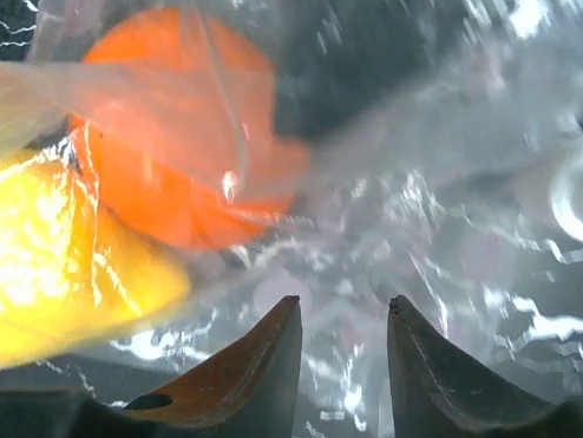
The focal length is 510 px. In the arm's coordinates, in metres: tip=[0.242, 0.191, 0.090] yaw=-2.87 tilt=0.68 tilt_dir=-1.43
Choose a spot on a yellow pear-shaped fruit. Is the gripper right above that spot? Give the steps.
Yellow pear-shaped fruit: at (37, 275)
Spot straight below the gripper: (323, 247)
Gap right in the picture ≈ -0.098 m
Gap up in the picture ≈ 0.003 m
Picture right, in the arm's axes = (cos(yaw), sin(yaw)) = (cos(-2.87), sin(-2.87)) = (-0.963, -0.268)
Picture up, in the arm's axes = (-sin(yaw), cos(yaw)) = (0.268, -0.963)
Move = gap right × picture right + gap up × picture up = -0.098 × (-0.963, -0.268) + 0.003 × (0.268, -0.963) = (0.095, 0.023) m
Goal = tip + move = (0.242, 0.191) + (0.095, 0.023) = (0.337, 0.214) m
Distance to move = √(0.095² + 0.023²) = 0.098 m
Lined up (within 0.02 m)? 0.098 ≥ 0.02, so no
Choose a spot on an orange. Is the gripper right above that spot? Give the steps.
Orange: at (169, 204)
Spot straight below the gripper: (323, 247)
Gap right in the picture ≈ -0.059 m
Gap up in the picture ≈ 0.023 m
Picture right, in the arm's axes = (cos(yaw), sin(yaw)) = (cos(-2.87), sin(-2.87)) = (-0.963, -0.268)
Picture up, in the arm's axes = (-sin(yaw), cos(yaw)) = (0.268, -0.963)
Move = gap right × picture right + gap up × picture up = -0.059 × (-0.963, -0.268) + 0.023 × (0.268, -0.963) = (0.063, -0.006) m
Goal = tip + move = (0.242, 0.191) + (0.063, -0.006) = (0.305, 0.185) m
Distance to move = √(0.063² + (-0.006)²) = 0.063 m
Lined up (within 0.02 m)? 0.063 ≥ 0.02, so no
